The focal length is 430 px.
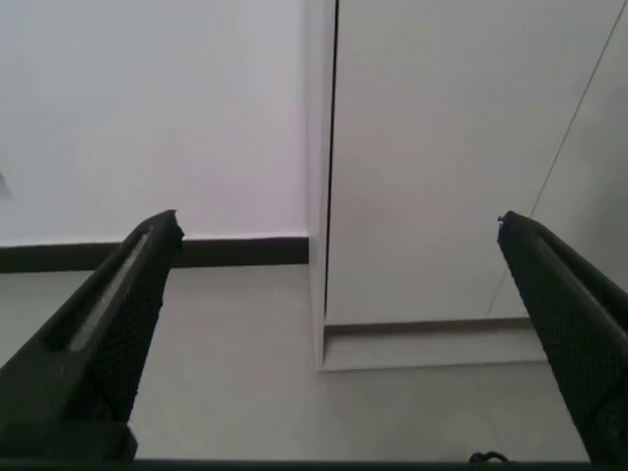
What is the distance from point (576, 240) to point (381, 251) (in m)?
0.236

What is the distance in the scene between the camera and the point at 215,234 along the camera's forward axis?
0.786 m

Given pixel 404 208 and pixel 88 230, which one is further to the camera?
pixel 88 230

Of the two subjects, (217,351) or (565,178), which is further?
(217,351)

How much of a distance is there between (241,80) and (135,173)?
240 mm

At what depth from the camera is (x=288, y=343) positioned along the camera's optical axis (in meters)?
0.712

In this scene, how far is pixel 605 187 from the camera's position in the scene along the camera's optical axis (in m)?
0.468

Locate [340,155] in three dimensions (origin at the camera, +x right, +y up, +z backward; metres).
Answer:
(0.025, 0.078, -0.417)

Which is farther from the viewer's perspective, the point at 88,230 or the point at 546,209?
the point at 88,230

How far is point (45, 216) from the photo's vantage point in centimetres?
73.4

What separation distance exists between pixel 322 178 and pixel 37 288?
0.656 meters

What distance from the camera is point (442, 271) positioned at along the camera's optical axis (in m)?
0.537

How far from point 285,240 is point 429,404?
1.222 feet

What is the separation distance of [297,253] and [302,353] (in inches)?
8.00

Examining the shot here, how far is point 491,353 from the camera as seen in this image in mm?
704

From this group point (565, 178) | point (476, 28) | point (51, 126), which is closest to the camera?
point (476, 28)

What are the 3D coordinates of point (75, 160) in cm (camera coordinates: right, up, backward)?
(-38.5, 12.1, -67.6)

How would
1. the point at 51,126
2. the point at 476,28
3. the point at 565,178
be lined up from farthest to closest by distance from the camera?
1. the point at 51,126
2. the point at 565,178
3. the point at 476,28

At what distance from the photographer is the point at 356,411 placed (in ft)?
2.074

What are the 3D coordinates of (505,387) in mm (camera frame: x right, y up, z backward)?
(300, -239, -667)

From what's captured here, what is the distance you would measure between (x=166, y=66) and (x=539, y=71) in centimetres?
47.4

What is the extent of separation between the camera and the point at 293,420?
0.620m

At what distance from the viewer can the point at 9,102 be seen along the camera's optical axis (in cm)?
61.3
